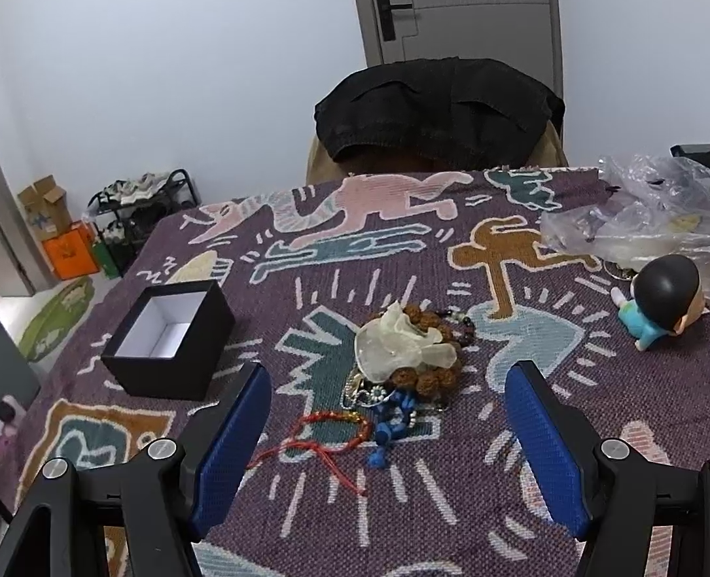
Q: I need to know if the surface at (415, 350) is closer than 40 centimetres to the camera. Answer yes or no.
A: Yes
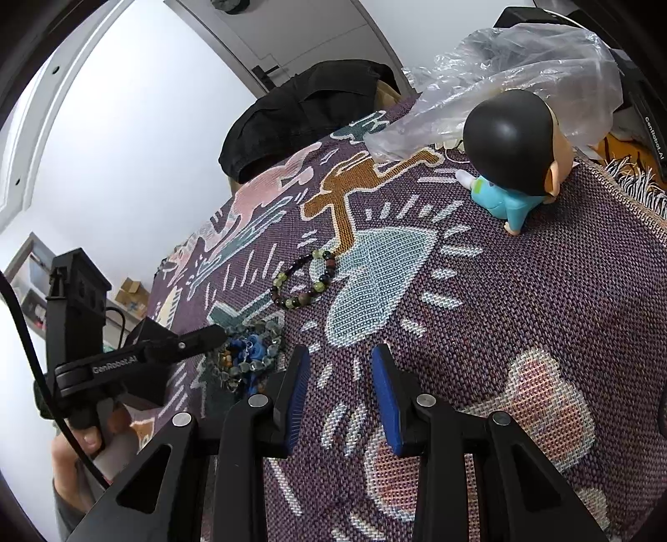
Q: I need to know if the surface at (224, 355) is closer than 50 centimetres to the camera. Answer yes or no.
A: Yes
